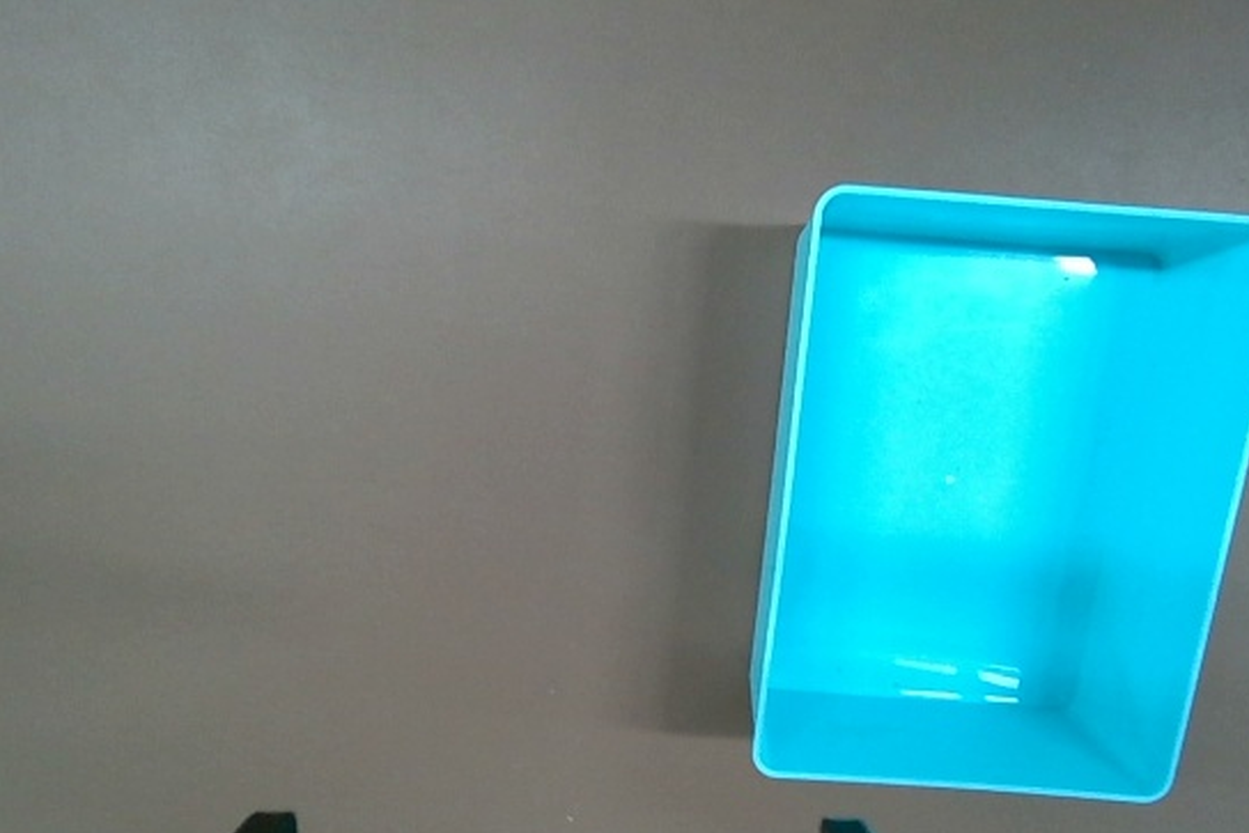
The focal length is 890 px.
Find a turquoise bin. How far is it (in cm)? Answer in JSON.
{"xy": [1025, 384], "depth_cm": 55.0}
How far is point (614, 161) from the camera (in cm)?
52.4
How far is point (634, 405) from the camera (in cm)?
55.7
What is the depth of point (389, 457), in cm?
56.7
